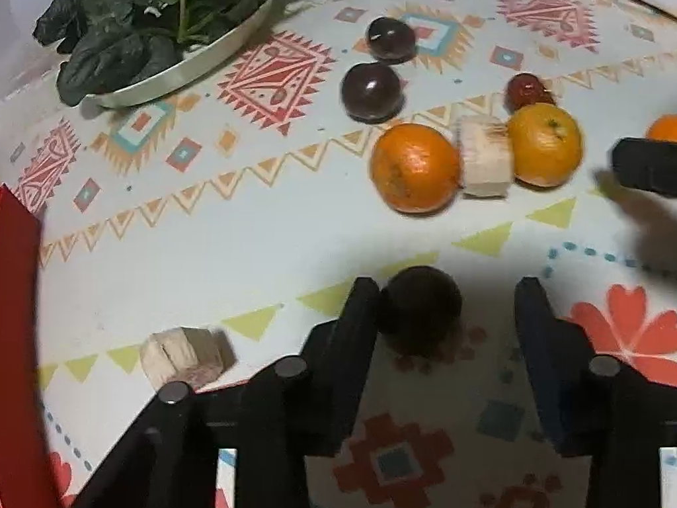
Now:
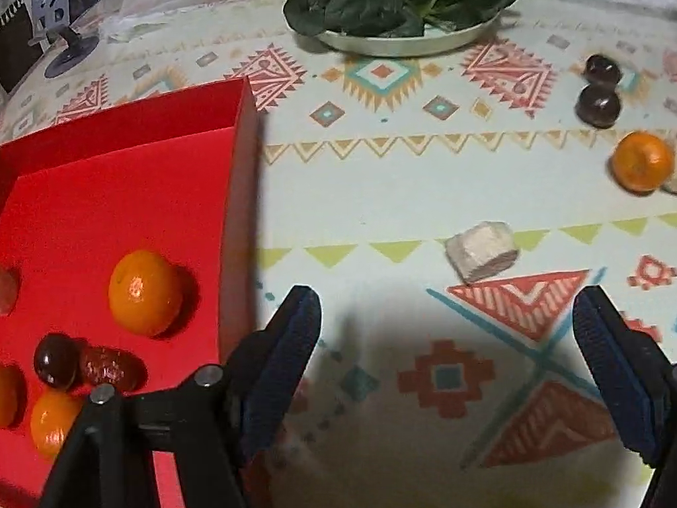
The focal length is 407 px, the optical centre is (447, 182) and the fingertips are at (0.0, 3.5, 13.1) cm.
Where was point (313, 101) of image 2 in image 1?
[78, 181]
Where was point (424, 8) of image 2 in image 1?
[179, 30]
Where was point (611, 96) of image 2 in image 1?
[383, 74]
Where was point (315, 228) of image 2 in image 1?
[71, 338]
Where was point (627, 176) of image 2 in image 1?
[390, 198]
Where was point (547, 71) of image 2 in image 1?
[323, 59]
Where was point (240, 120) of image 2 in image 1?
out of view
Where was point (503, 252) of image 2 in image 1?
[180, 369]
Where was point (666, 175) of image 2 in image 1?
[450, 182]
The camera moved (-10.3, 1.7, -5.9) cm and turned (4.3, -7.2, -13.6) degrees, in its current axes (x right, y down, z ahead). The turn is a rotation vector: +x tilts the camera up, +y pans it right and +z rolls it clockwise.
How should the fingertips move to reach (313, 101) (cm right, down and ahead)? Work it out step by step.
Same point in image 1: (78, 181)
Lens distortion: too large to triangulate
Estimated depth ≈ 25.3 cm
Right of the camera ≈ -8.8 cm
Down from the camera ≈ -5.3 cm
Offset = (right, down, depth) − fingertips = (-8.8, -5.3, 25.3) − (0.0, 3.5, 13.1) = (-8.8, -8.8, 12.2) cm
Between the fingers? no
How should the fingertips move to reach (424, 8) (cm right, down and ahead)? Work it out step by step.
Same point in image 1: (179, 30)
Lens distortion: too large to triangulate
Estimated depth ≈ 29.0 cm
Right of the camera ≈ -1.8 cm
Down from the camera ≈ -13.3 cm
Offset = (right, down, depth) − fingertips = (-1.8, -13.3, 29.0) − (0.0, 3.5, 13.1) = (-1.8, -16.8, 15.9) cm
Between the fingers? no
